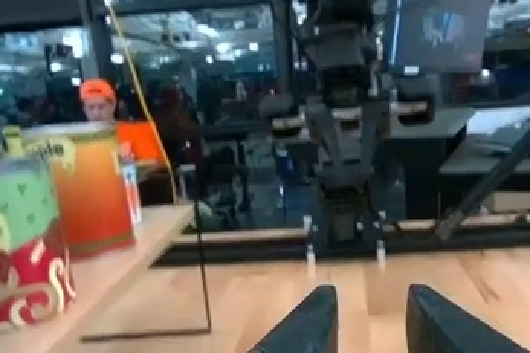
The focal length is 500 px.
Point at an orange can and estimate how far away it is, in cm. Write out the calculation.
Location: (72, 144)
Opposite edges: (67, 124), (90, 255)
Span in the image = sqrt((90 - 67)**2 + (255 - 124)**2) = 133 px
Physical span ~ 9.9 cm
Distance = focal length * physical span / span in the image = 500 * 9.9 / 133 = 37.2 cm
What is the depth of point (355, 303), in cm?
60.9
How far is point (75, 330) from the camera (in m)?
0.27
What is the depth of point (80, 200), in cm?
36.6
